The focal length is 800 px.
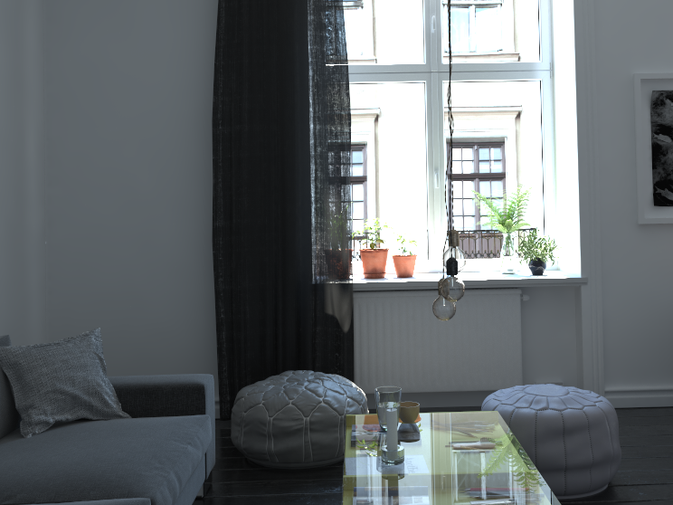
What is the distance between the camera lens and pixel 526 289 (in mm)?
4791

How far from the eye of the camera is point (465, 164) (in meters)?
5.12

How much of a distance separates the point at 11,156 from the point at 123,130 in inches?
26.2

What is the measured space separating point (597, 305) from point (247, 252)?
6.75 feet

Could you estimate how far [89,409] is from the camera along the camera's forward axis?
3334mm

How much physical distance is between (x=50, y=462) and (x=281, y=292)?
1.95 meters

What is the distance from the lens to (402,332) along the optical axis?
15.5ft

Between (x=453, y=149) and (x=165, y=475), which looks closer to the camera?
(x=165, y=475)

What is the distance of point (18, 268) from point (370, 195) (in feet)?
6.95

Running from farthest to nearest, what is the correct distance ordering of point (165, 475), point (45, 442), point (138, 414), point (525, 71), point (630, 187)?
point (525, 71), point (630, 187), point (138, 414), point (45, 442), point (165, 475)

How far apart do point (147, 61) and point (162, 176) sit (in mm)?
675

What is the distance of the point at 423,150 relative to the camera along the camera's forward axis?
5.12 meters

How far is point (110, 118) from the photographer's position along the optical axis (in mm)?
4676

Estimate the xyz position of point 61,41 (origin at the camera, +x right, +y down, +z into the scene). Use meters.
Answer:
(-1.61, -1.24, 4.65)

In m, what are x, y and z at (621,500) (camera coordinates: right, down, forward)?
(1.17, 1.01, 3.31)

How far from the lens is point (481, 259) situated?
5152 mm

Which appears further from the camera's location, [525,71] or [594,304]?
[525,71]

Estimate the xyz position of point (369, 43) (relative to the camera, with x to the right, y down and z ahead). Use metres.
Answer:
(0.21, -1.36, 5.09)

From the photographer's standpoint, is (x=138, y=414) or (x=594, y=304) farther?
(x=594, y=304)

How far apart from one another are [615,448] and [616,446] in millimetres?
16

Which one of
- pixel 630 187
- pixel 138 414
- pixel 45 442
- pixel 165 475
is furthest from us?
pixel 630 187

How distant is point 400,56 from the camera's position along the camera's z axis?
5.09m

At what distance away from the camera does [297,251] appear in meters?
4.57
